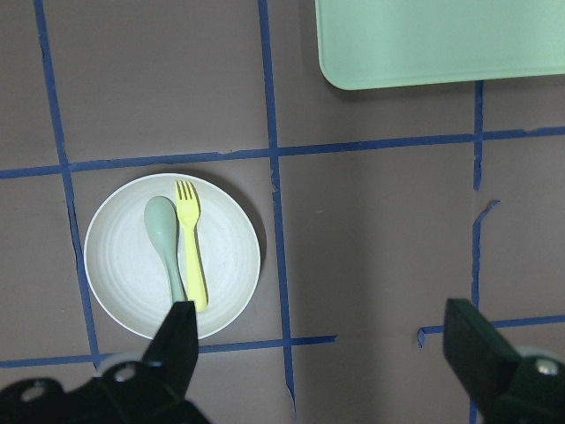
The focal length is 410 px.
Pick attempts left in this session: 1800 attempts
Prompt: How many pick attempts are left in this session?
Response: There are 1800 pick attempts left in this session.

Prompt: Depth estimate for the point at 407,337, please.
Response: That's 0.527 m.

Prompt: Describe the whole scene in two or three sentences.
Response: A white plate holding a green spoon and a yellow fork sits on a grey-brown surface marked with lines of blue tape. Part of a pale green tray shows at the top right. Two dark gripper fingers reach in from the bottom corners.

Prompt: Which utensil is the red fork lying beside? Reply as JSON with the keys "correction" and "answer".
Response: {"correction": "The fork is yellow, not red.", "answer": "It is lying beside a green spoon."}

Prompt: Check whether the point at 101,56 lies at a greater depth than the point at 327,378. Return a boolean.
Response: false

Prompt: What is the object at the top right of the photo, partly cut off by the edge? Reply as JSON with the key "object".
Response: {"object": "pale green tray with rounded corners"}

Prompt: Quick one: depth of the yellow fork seen at 191,247?
Response: Looks like 0.493 m.

